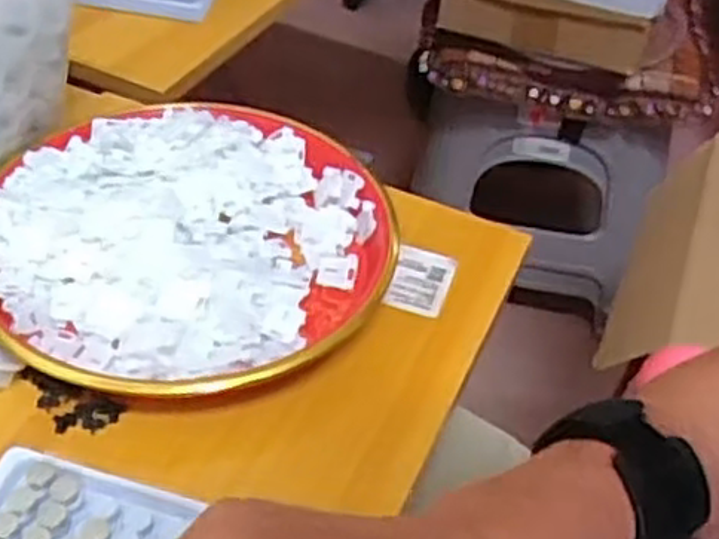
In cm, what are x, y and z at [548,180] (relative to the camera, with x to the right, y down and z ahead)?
(20.1, -9.7, 102.6)

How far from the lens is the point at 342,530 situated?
31.2 centimetres

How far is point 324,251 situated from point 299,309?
0.046 m

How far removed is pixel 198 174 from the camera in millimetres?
539

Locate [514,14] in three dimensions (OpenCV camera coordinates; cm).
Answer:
(14.3, -23.6, 88.3)

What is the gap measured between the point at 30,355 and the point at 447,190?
689 mm

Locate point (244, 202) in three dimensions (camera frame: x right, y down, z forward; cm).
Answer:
(-6.4, -3.8, 53.7)

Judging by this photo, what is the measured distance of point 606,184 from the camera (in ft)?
3.329

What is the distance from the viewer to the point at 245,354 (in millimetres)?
465

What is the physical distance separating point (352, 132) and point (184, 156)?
2.605ft

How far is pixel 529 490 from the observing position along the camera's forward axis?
334mm

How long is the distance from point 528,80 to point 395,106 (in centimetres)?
67.8

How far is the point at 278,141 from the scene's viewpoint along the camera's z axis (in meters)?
0.566

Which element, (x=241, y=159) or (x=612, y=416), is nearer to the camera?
(x=612, y=416)

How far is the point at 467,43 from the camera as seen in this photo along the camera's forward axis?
0.935 metres

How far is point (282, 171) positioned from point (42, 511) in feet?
0.791

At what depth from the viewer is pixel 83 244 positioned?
0.496m

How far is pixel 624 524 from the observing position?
34.4cm

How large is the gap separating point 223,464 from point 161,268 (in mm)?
108
